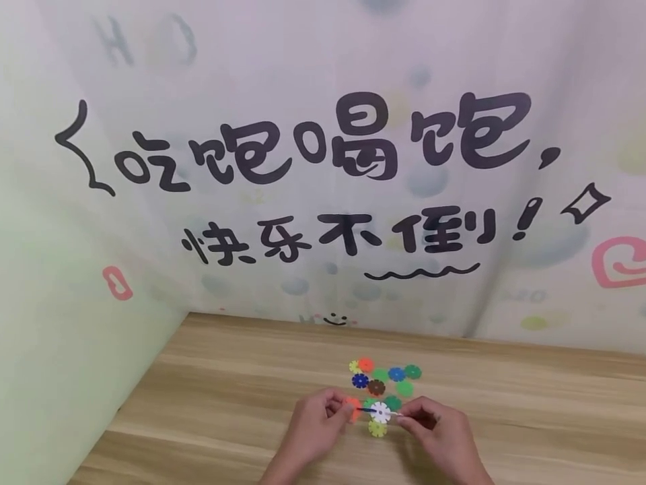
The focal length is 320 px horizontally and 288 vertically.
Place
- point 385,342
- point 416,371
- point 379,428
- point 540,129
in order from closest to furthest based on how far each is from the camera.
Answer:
point 540,129 < point 379,428 < point 416,371 < point 385,342

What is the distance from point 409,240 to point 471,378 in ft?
1.088

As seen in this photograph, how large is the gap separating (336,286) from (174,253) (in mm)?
335

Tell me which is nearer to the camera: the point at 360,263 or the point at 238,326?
the point at 360,263

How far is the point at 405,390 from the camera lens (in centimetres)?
61.1

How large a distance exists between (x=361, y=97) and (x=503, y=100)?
17.1 centimetres

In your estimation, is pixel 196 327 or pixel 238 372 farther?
pixel 196 327

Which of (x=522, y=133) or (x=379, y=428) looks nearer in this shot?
(x=522, y=133)

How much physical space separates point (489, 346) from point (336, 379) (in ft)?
1.094

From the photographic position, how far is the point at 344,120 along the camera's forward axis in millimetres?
441

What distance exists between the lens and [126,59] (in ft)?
1.334

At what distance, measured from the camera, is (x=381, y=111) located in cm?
42.3

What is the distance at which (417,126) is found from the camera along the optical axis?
16.67 inches

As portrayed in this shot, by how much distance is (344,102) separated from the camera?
42.9 cm

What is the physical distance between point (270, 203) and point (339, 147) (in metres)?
0.156

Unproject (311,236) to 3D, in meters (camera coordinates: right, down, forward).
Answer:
(-0.022, -0.011, 0.590)

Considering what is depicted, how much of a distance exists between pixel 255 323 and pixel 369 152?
533 millimetres

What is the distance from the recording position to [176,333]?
2.491 feet

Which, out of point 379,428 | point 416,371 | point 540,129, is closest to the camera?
point 540,129

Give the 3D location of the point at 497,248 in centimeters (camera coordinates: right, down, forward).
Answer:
(29.1, 1.1, 54.1)

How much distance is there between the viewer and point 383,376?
2.093 ft

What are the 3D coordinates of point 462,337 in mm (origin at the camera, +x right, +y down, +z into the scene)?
(306, 229, 711)

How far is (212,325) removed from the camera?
779mm
